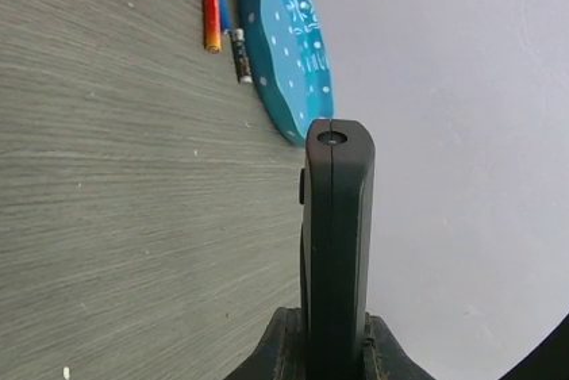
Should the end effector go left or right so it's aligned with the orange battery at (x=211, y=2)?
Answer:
Left.
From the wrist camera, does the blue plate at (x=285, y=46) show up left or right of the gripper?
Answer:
Left.
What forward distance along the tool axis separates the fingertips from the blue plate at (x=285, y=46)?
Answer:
~16.5 inches.
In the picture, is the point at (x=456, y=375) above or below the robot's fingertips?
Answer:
Below.
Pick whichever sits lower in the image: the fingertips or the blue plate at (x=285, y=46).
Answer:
The fingertips.
